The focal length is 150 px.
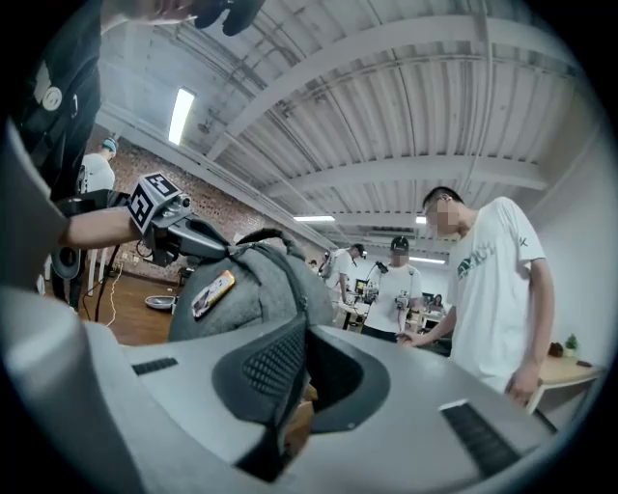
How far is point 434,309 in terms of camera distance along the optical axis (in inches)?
108.02

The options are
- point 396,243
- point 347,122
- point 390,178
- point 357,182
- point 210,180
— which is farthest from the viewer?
point 210,180

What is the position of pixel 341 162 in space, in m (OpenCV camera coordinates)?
(0.557, -1.391, 2.220)

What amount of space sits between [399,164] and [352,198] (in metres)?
1.47

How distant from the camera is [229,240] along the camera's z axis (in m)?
3.40

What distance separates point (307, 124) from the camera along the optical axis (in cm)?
165.2

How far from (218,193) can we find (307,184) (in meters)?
2.12

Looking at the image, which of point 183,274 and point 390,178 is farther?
point 183,274

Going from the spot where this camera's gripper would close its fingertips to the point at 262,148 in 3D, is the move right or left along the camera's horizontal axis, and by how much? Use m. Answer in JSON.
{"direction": "left", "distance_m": 0.806}

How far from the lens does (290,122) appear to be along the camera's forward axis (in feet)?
5.42

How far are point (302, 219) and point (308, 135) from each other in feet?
6.68

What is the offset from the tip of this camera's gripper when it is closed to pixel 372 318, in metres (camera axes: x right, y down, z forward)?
(0.593, 0.617, 1.084)

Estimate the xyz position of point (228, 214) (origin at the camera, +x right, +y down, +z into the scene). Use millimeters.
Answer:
(-1953, -762, 3290)

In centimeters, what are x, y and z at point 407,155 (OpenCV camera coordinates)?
(140.1, -127.5, 164.5)

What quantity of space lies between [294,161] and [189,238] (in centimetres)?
275.7

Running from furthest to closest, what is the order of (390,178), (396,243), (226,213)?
1. (226,213)
2. (390,178)
3. (396,243)

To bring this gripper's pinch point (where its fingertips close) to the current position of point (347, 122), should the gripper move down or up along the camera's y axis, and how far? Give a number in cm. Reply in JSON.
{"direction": "up", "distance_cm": 160.2}

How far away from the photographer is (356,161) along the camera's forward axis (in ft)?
6.89

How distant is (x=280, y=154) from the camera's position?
236.9 centimetres

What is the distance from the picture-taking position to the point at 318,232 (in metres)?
4.90

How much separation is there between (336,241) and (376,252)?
144.0 cm

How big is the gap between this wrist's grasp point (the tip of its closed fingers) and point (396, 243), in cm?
136.4

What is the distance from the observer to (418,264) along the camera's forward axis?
426.2cm

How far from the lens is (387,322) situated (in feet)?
3.65

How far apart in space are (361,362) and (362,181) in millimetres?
2442

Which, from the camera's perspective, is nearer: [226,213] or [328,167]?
[328,167]
